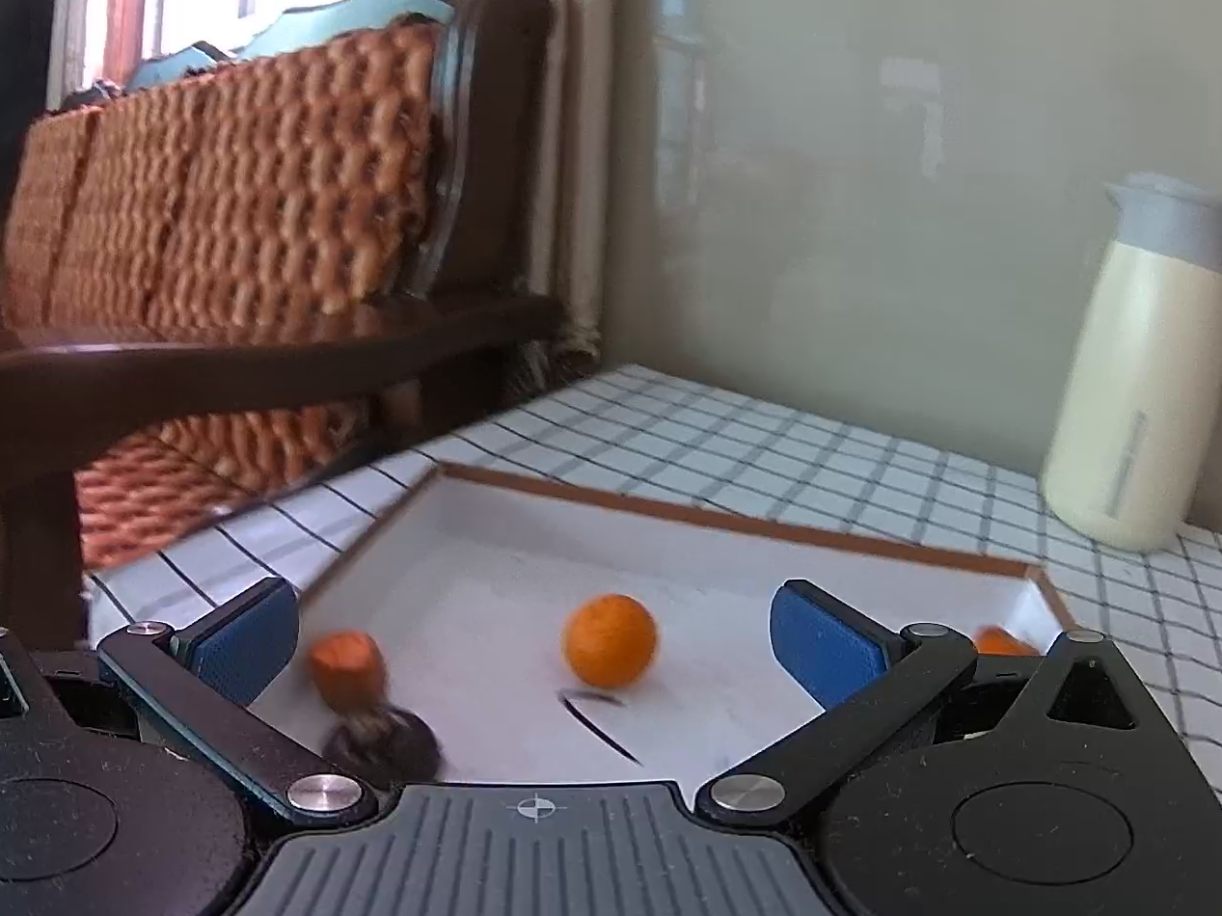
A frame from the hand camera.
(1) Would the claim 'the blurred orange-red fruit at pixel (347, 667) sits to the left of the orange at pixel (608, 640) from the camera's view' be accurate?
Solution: Yes.
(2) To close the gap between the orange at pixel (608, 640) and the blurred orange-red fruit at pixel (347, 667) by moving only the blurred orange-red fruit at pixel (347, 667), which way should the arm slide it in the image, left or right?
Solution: Right.
